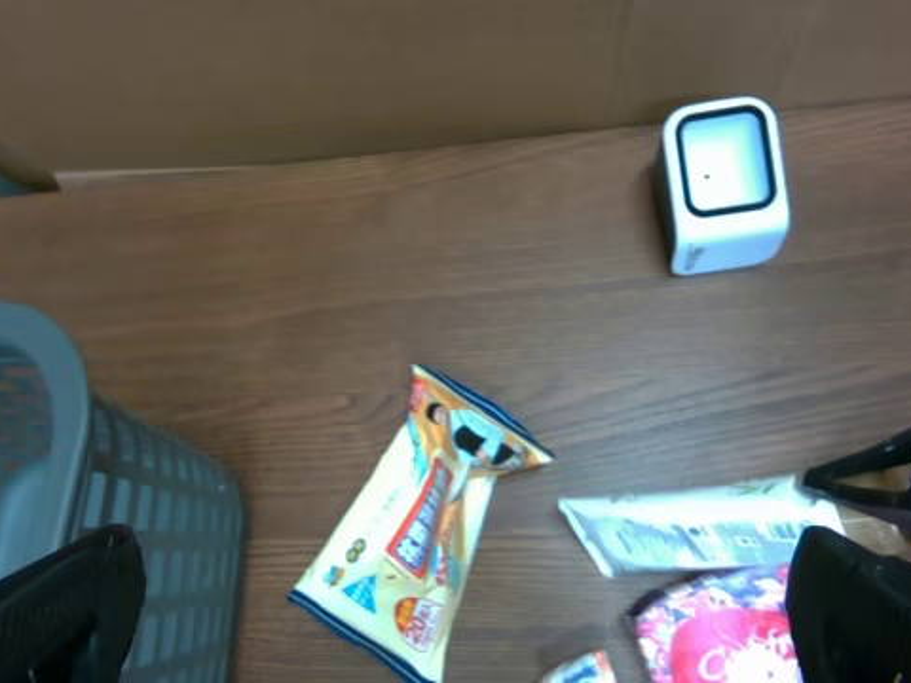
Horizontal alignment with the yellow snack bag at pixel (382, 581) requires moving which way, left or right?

left

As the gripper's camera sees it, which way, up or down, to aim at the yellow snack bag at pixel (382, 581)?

down

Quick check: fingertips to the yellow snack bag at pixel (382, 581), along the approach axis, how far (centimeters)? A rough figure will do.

27 centimetres

